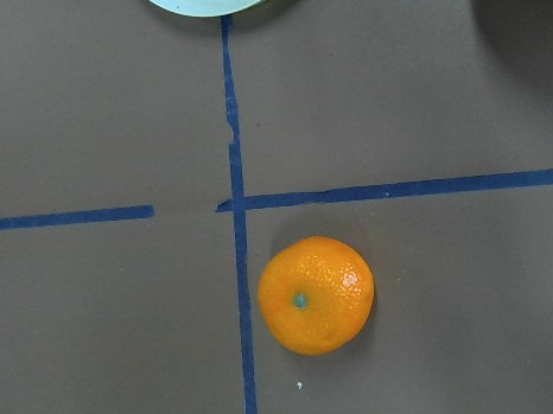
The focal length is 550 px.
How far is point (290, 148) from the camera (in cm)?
40.3
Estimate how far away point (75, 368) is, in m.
0.440
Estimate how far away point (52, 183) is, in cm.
45.4
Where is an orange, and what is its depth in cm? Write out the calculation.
Pixel: (317, 285)
Edge pixels: (269, 326), (364, 263)
Apparent size = sqrt((364 - 269)^2 + (326 - 263)^2) = 114 px
True size ≈ 7.3 cm
Distance from the camera = focal length * true size / apparent size = 550 * 7.3 / 114 = 35.2 cm
